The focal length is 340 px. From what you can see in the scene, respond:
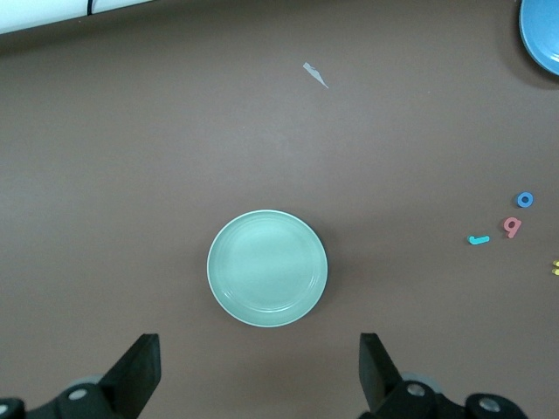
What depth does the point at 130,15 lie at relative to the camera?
54.2cm

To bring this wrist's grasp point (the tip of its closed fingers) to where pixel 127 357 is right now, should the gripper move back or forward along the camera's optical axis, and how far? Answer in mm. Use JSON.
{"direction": "back", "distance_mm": 38}

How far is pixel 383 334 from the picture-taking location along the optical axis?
0.583m

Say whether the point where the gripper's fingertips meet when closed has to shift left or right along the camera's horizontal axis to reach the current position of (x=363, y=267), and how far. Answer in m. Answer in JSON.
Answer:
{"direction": "right", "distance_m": 0.148}

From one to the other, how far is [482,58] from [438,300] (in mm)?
399

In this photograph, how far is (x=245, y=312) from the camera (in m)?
0.572

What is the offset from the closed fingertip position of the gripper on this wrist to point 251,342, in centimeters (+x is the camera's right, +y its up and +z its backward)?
(-4.3, -16.5, -42.9)

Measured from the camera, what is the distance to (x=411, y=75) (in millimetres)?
536

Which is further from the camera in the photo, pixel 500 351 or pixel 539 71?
pixel 500 351

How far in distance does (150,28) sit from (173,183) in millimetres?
253

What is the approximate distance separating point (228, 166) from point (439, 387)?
0.530 m

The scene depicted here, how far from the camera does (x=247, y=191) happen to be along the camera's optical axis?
0.566 meters

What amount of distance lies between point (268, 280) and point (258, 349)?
0.421 ft

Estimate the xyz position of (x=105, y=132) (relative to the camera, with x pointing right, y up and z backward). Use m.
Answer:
(-0.297, 0.136, -0.564)

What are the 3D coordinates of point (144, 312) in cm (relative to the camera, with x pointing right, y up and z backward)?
(-24.3, -17.6, -59.6)

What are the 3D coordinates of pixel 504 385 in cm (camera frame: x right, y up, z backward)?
(38.7, -30.0, -58.4)

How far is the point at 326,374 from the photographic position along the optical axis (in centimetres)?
59.4

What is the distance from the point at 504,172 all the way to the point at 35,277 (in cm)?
82.2

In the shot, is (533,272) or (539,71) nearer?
(539,71)

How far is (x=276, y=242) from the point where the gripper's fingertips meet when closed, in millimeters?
405

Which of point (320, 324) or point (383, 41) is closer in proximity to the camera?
point (383, 41)

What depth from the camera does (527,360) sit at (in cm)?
57.8

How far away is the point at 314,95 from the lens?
1.789 feet

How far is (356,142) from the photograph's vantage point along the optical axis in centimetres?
55.1

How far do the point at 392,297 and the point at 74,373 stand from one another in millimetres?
588
